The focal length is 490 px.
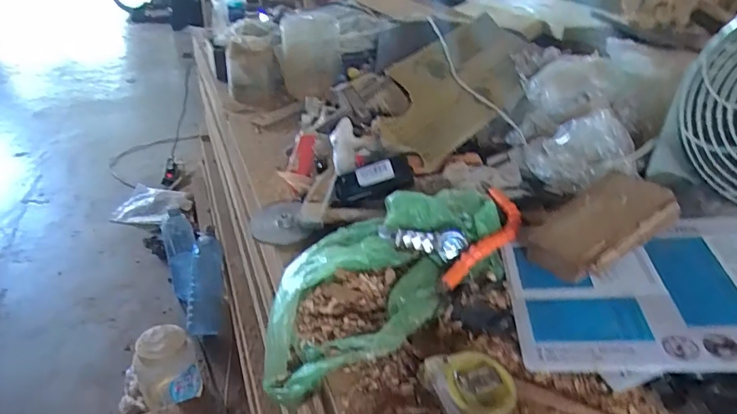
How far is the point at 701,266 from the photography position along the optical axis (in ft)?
1.713

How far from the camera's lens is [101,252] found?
1.650 metres

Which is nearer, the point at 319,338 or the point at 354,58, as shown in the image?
the point at 319,338

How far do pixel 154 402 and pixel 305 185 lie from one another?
0.766 m

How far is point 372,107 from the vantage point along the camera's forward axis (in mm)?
885

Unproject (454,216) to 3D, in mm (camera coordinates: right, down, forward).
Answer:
(103, 12, 586)

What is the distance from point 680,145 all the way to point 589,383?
37.7 cm

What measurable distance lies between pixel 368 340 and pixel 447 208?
0.681ft

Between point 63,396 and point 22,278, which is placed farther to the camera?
point 22,278

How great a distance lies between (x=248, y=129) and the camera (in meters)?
1.023

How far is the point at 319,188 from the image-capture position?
0.688 metres

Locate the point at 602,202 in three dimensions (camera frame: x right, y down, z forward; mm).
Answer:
(266, -5, 556)

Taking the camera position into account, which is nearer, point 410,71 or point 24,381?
point 410,71

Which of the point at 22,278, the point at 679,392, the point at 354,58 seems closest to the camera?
the point at 679,392

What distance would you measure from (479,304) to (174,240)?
120.6 cm

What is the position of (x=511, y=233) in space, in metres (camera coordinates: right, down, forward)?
(0.168, 0.031, 0.574)

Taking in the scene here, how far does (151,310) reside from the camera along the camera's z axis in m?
1.501

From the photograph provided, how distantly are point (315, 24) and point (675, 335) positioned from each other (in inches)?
38.37

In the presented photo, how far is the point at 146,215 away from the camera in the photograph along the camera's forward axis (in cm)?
191.9

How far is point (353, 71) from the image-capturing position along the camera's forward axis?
3.609ft

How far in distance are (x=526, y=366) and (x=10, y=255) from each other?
181.8cm

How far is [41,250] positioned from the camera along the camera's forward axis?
1697 mm

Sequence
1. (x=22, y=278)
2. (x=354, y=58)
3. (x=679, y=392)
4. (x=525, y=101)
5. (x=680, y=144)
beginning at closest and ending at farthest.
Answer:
(x=679, y=392) < (x=680, y=144) < (x=525, y=101) < (x=354, y=58) < (x=22, y=278)
